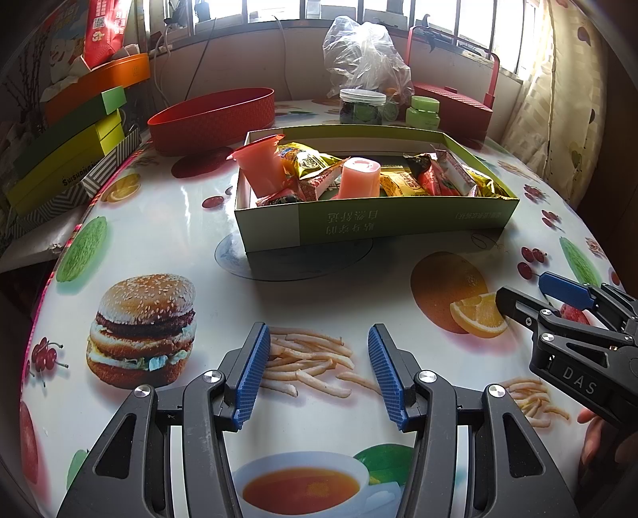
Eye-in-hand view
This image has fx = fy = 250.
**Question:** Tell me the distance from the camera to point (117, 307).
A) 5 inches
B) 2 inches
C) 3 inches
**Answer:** A

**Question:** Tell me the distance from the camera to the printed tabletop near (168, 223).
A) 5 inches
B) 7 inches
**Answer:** B

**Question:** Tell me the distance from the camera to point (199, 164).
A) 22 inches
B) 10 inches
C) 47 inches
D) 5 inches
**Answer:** B

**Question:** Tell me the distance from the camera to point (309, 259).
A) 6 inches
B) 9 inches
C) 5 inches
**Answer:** A

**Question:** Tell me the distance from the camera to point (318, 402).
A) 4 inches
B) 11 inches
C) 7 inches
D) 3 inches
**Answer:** A

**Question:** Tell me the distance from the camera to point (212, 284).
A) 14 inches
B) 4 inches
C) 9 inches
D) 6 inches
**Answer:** D

